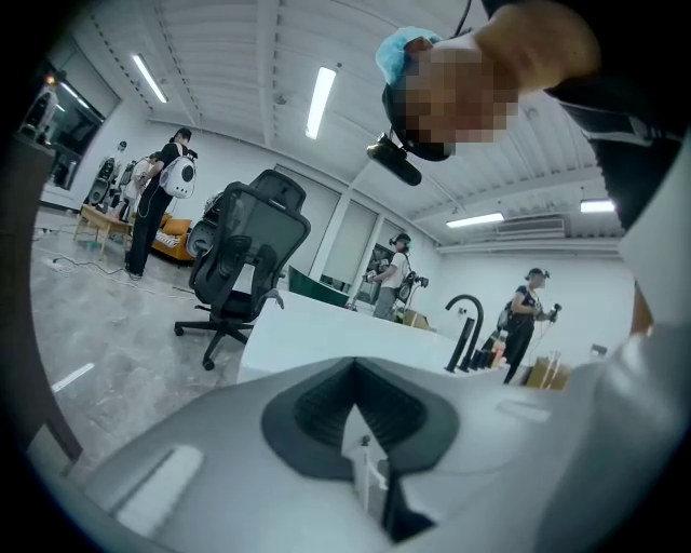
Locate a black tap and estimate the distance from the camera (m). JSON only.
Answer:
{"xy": [465, 325], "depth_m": 0.445}

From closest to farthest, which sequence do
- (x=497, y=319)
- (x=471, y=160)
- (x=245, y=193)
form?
(x=245, y=193)
(x=471, y=160)
(x=497, y=319)

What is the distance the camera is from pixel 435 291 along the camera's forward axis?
4.214 meters

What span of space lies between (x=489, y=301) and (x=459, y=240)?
6.089 feet

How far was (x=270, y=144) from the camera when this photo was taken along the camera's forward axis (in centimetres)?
245.6

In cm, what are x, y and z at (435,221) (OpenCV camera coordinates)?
(208.2, -131.5, 352.9)

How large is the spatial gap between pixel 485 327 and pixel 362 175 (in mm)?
3889

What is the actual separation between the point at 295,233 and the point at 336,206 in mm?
2764

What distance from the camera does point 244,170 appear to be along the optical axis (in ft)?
8.416

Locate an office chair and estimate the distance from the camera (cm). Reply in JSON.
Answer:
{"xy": [244, 266], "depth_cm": 77.1}

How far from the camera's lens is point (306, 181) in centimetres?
312.6

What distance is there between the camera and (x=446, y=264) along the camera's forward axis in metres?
4.145

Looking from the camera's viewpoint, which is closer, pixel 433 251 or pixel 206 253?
pixel 206 253

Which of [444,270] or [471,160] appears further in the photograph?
[444,270]

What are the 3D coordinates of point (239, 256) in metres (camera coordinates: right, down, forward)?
(-0.591, -0.108, 0.774)

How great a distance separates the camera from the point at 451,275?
12.693ft

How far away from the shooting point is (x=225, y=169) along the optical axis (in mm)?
2403

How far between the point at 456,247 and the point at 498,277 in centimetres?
126.4

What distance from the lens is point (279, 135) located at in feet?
7.720
